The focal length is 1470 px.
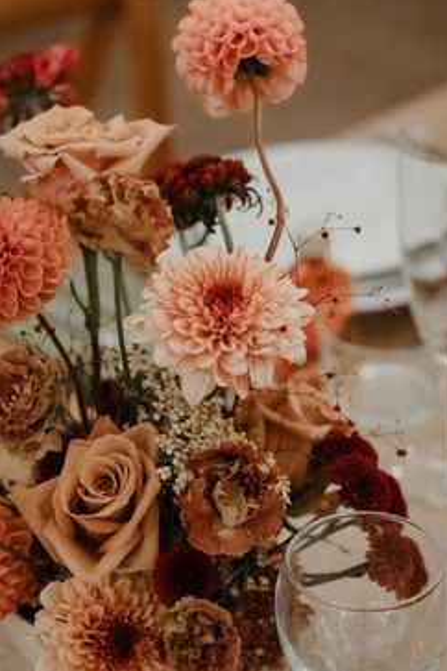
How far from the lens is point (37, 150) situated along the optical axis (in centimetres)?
72

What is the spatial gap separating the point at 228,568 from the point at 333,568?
6 centimetres

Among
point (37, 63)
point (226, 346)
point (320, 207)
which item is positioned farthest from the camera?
point (320, 207)

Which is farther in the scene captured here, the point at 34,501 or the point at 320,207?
the point at 320,207

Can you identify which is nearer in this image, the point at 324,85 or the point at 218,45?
the point at 218,45

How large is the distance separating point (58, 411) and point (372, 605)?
192 millimetres

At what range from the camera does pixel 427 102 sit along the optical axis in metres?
1.51

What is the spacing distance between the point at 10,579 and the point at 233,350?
0.60 ft

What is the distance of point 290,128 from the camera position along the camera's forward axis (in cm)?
316

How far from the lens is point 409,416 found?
1.07 m

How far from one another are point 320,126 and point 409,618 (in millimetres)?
2524

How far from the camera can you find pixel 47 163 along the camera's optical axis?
2.32 ft

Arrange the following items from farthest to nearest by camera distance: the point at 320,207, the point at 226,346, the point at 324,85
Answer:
1. the point at 324,85
2. the point at 320,207
3. the point at 226,346

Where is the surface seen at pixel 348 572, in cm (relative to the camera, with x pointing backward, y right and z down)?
(-77, 6, 12)

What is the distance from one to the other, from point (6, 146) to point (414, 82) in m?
2.72

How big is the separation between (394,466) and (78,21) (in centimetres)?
275

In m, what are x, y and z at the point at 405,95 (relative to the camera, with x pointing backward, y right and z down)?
(-3.28, 0.41, -0.54)

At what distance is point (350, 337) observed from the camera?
3.71 feet

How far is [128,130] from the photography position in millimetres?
731

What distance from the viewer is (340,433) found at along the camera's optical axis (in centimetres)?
77

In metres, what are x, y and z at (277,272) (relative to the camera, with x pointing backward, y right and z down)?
(-0.67, 0.02, -0.03)

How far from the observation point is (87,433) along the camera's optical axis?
789 mm

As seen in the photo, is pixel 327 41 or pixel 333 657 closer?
pixel 333 657
